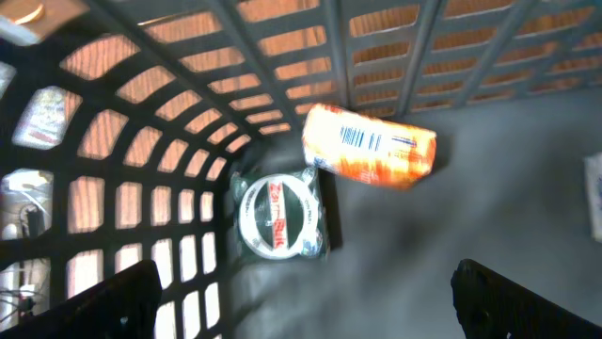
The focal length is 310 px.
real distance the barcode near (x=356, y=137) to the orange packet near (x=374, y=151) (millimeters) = 13
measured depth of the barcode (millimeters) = 174
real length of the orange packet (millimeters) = 75
